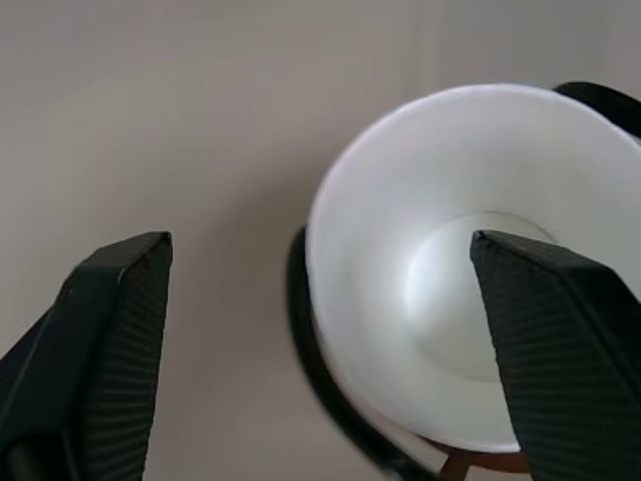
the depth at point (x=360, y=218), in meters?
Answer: That's 0.170 m.
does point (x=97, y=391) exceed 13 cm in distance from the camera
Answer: No
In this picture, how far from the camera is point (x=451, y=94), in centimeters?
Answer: 14.9 cm from the camera.
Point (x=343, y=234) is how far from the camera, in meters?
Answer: Looks like 0.165 m.
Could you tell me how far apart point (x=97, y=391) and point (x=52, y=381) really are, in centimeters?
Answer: My estimate is 0.5 cm.
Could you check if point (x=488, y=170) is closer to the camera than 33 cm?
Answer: Yes
